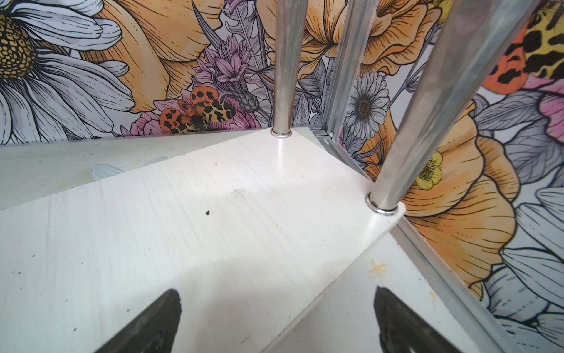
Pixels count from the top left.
How far away from the viewer does the spot at (464, 24) sit?
a) 11.2 cm b) 24.5 cm c) 16.5 cm
=> a
How far away from the viewer does the spot at (494, 196) sit?
a) 22.4 cm b) 11.1 cm
=> a
How far away from the viewer does the spot at (104, 55) sit?
a) 22.5 cm b) 31.9 cm c) 45.4 cm d) 15.8 cm
=> b
How far away from the viewer does the spot at (449, 88) sit?
a) 25.8 cm b) 12.7 cm
=> b
How far away from the viewer does the spot at (202, 255) sit?
a) 23.3 cm b) 14.6 cm
=> b
